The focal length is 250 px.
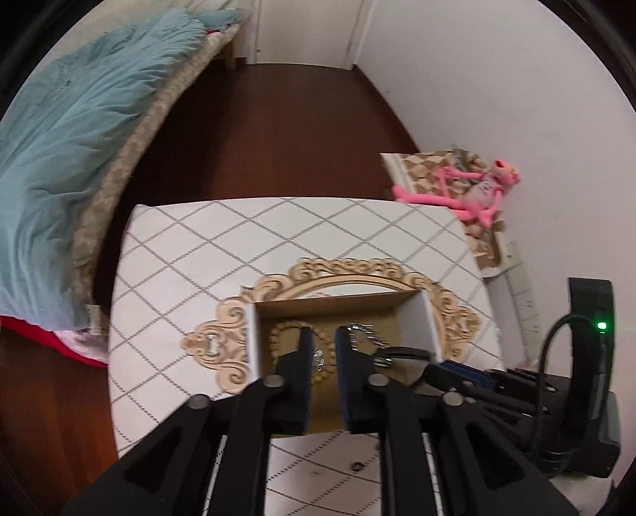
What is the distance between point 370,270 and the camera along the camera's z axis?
321 mm

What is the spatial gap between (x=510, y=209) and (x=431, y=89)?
2.411ft

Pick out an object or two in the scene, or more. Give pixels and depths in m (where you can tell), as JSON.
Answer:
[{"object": "box", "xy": [330, 305], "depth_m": 0.243}, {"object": "bracelet", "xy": [278, 333]}, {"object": "clip", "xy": [401, 353], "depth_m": 0.238}, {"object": "chain", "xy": [365, 331]}]

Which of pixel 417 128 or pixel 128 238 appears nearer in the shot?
pixel 128 238

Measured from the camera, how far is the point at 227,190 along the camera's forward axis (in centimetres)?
87.9

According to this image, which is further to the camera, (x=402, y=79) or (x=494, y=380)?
(x=402, y=79)

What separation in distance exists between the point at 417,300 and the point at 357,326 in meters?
0.078

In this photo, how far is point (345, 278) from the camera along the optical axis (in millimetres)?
310

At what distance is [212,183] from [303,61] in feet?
5.401

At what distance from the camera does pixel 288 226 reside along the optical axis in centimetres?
32.7

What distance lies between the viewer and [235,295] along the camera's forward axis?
0.276 metres

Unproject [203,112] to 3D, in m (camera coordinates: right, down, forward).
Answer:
(-0.675, -0.915, 1.084)

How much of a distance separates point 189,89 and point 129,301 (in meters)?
1.772

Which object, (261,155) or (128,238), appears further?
(261,155)

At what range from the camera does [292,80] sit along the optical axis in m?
1.398

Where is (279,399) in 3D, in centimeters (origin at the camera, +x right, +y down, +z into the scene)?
(-1.3, 4.2, 7.0)

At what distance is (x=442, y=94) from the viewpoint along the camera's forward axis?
0.802 m

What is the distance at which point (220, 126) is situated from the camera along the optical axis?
1.044m
